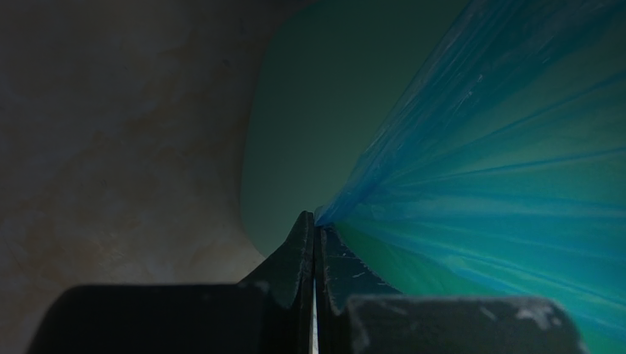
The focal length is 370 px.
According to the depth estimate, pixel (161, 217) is 22.5 centimeters from the camera.
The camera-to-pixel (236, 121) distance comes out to 24.4 centimeters.
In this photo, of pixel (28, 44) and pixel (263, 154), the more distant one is pixel (263, 154).
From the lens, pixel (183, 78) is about 22.1 centimeters away.
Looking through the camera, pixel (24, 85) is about 17.8 centimeters away.
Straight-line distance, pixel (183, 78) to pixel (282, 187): 8.9 centimeters.
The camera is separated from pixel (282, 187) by 23.4 centimeters.
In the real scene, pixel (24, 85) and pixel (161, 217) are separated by 9.7 centimeters, point to point.
